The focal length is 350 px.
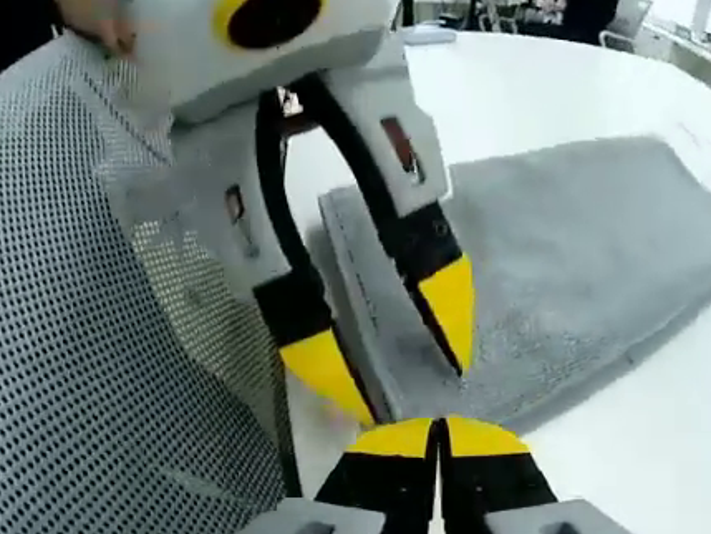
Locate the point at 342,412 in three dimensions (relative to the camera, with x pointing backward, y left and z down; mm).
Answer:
(-158, 9, 69)

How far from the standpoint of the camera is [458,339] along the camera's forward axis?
13.3cm

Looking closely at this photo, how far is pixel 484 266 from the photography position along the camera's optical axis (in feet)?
0.62

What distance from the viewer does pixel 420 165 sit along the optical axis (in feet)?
0.39

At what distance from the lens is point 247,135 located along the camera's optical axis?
0.357ft

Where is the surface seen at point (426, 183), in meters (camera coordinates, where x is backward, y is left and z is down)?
(-0.120, -0.025, -0.030)

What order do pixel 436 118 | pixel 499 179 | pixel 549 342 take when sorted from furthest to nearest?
pixel 436 118 > pixel 499 179 > pixel 549 342

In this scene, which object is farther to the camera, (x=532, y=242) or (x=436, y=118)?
(x=436, y=118)

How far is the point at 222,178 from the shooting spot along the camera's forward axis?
0.366ft

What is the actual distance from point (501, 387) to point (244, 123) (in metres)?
0.15

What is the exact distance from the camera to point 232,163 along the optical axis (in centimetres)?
11.1

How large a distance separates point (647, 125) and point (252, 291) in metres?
0.52

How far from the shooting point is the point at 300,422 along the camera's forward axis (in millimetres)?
157

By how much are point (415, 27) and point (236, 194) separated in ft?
2.22

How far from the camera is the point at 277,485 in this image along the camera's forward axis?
0.14 meters

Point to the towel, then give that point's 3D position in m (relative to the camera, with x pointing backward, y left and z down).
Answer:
[592, 239], at (-0.192, -0.155, -0.018)

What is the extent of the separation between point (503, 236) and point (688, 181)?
251mm
